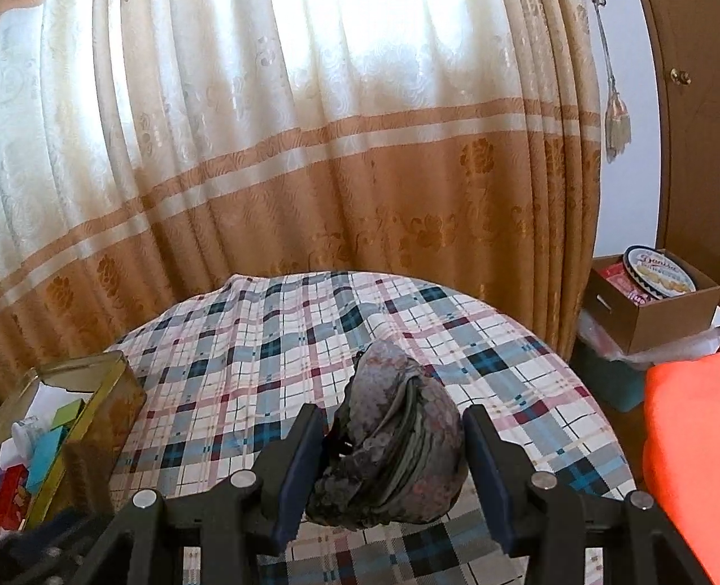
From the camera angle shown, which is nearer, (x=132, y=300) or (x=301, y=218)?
(x=301, y=218)

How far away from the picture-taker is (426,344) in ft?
0.836

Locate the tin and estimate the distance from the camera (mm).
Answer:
(104, 402), 220 mm

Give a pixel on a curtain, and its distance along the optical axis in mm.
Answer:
[330,187], 577 mm

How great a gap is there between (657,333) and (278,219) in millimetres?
869

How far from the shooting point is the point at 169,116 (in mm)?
472

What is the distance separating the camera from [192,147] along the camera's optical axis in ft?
1.653

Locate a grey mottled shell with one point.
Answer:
(392,458)

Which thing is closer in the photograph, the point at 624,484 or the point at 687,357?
the point at 624,484

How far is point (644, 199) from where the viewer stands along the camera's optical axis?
2.652ft

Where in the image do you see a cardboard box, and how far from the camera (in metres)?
(663,317), 0.582 metres

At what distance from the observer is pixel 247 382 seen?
0.275 meters

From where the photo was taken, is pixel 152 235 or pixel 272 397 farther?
pixel 152 235

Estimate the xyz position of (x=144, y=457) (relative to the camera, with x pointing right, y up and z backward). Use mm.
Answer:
(-175, -125, -214)

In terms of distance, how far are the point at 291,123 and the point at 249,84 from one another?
10.6cm

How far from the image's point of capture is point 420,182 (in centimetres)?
64.0

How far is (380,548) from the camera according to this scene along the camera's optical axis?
13.0cm

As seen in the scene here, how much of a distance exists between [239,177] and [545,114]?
571 millimetres

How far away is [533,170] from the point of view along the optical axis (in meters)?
0.581

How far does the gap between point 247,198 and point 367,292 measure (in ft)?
1.047

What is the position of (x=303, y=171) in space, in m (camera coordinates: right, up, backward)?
(-0.090, 0.190, -0.519)
